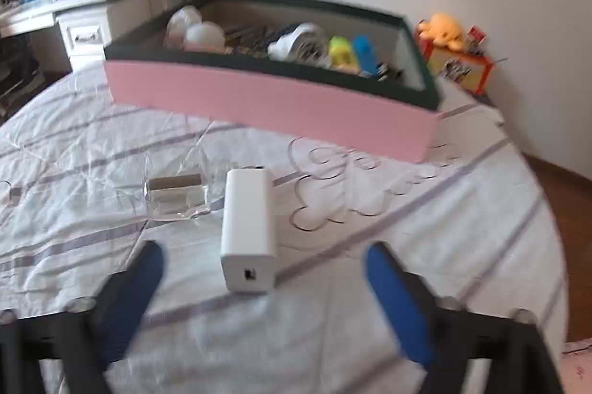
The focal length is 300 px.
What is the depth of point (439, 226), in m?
0.160
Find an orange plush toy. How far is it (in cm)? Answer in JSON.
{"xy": [444, 29], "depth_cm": 87.5}
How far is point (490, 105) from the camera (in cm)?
92.5
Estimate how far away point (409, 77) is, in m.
0.261
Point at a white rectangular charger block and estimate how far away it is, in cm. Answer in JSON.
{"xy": [247, 234], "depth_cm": 11.9}
